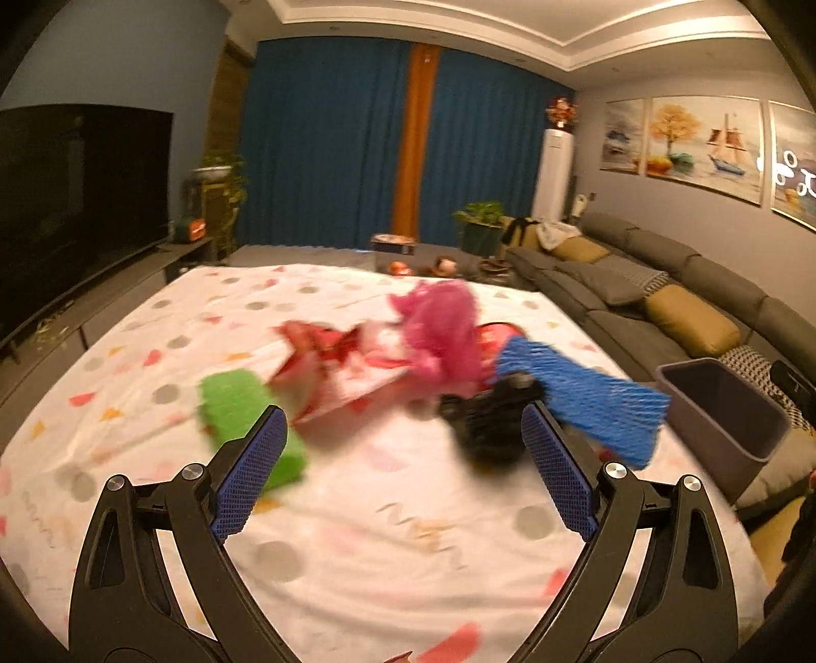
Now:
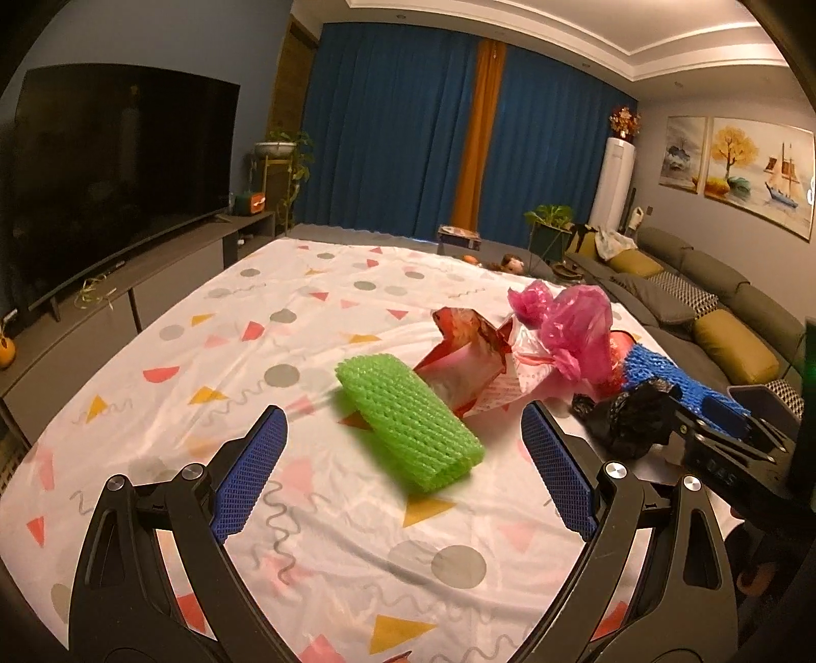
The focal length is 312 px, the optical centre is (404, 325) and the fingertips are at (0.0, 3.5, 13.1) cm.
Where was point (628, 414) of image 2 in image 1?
[486, 414]
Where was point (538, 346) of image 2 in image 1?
[403, 347]
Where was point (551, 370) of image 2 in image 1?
[404, 372]
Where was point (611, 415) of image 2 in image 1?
[468, 416]
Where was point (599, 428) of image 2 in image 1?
[464, 429]
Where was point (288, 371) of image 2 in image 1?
[171, 390]
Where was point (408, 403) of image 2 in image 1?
[246, 412]
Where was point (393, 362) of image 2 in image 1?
[250, 376]
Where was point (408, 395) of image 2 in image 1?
[249, 406]
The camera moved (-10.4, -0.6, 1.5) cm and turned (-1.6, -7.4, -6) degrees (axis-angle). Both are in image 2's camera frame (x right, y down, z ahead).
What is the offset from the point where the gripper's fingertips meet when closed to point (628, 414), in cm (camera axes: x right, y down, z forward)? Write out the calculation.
Same point in image 1: (486, 414)
Lens distortion: too large to triangulate
Estimated depth ~ 20.4 cm
Right of the camera ~ 18.9 cm
Down from the camera ~ 7.5 cm
From the fingertips = (right, down, depth) - fingertips = (18.9, 7.5, 20.4) - (0.0, 3.5, 13.1) = (18.9, 4.0, 7.3) cm
If I closed now, would that point be between the fingertips? no
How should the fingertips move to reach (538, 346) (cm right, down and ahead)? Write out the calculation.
Same point in image 1: (403, 347)
Lens distortion: too large to triangulate
Estimated depth ~ 29.3 cm
Right of the camera ~ 13.5 cm
Down from the camera ~ 2.1 cm
From the fingertips = (right, down, depth) - fingertips = (13.5, 2.1, 29.3) - (0.0, 3.5, 13.1) = (13.5, -1.4, 16.2) cm
If I closed now, would that point be between the fingertips? no
